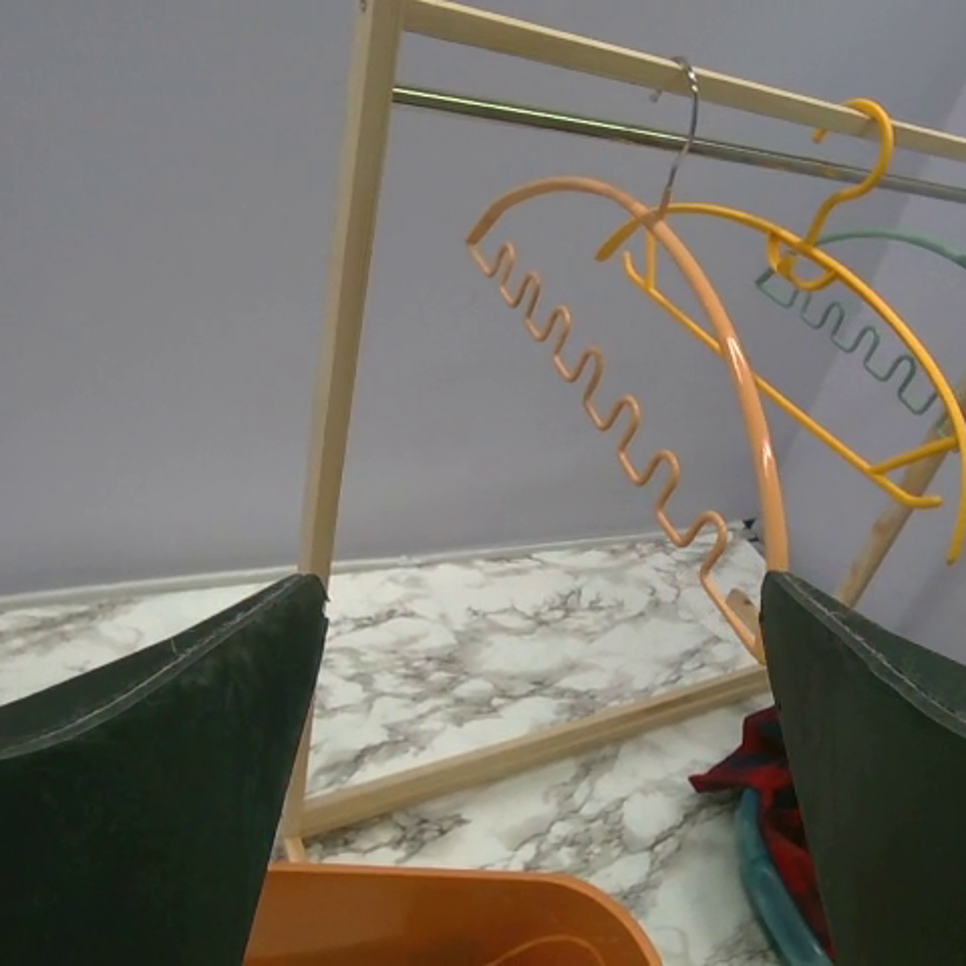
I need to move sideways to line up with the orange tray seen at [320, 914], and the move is 6 inches left.
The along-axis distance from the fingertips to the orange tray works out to 1 inch.
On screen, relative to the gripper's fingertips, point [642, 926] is lower.
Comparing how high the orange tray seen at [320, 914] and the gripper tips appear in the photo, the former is lower.
